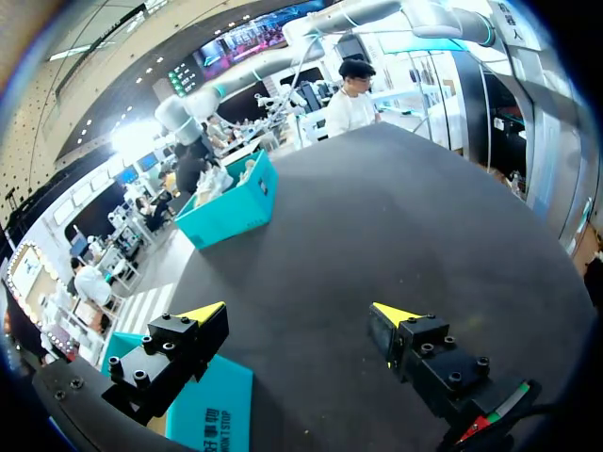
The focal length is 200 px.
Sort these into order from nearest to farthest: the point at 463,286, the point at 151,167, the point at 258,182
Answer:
the point at 463,286 → the point at 258,182 → the point at 151,167

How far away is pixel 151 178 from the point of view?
179.97 inches

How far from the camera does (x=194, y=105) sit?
1.572 ft

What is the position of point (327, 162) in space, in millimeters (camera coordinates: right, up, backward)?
(111, 273, -758)

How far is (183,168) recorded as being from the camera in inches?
67.79

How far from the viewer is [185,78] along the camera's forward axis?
13.861 feet

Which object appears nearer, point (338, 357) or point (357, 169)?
point (338, 357)

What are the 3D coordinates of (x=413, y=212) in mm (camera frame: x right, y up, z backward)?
(243, 40, -377)

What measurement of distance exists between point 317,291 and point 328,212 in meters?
0.23

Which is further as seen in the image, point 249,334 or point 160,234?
point 160,234

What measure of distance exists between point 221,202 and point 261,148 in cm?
209.9

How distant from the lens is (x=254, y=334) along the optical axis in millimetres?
312

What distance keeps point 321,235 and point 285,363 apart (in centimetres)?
27.8

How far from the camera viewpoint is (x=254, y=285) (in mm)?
407

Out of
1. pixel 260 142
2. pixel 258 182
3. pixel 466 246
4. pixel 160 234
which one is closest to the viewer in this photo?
pixel 466 246

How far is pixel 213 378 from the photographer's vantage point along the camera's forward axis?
0.595 feet

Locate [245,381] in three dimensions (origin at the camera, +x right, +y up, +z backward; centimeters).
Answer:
(-8.1, -22.6, -22.7)

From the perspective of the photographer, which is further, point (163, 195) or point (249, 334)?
point (163, 195)

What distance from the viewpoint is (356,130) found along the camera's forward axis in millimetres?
981

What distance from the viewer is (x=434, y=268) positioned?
265mm

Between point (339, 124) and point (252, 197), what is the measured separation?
979mm

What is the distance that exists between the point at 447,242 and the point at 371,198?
229 millimetres

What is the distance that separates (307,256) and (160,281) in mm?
2868
